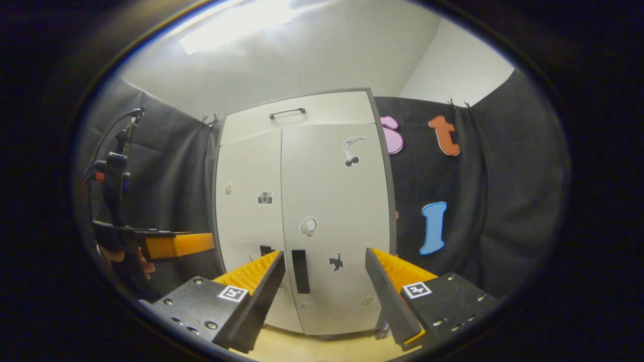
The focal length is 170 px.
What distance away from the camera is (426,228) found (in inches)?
26.76

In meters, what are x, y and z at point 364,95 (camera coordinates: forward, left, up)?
(0.448, -0.138, 0.334)

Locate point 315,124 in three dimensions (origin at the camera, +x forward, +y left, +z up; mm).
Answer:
(442, 21, 197)

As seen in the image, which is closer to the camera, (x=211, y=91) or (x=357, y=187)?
(x=357, y=187)

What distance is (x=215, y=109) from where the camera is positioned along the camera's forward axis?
5.466ft

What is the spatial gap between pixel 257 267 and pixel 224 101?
7.686 feet

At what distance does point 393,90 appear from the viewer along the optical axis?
2064mm

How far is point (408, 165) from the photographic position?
72.9 centimetres

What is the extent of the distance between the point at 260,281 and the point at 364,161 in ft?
1.248

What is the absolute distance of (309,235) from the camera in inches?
15.39

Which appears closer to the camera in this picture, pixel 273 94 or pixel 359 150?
pixel 359 150

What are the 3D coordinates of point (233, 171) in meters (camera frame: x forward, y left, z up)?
(0.448, 0.277, 0.045)

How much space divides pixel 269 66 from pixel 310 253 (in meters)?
1.966

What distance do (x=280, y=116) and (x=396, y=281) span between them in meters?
0.533

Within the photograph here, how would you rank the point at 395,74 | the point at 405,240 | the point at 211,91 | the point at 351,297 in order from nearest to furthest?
1. the point at 351,297
2. the point at 405,240
3. the point at 211,91
4. the point at 395,74

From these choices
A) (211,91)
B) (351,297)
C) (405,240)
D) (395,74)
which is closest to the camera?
(351,297)

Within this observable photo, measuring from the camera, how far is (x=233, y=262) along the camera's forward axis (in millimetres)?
402

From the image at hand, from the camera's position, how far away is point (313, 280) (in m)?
0.371

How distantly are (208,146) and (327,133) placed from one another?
2.794 ft

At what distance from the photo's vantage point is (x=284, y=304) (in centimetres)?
36.3

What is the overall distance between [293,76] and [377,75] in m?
1.188

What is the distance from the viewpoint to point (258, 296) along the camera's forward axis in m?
0.071

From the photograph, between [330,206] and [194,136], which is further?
[194,136]
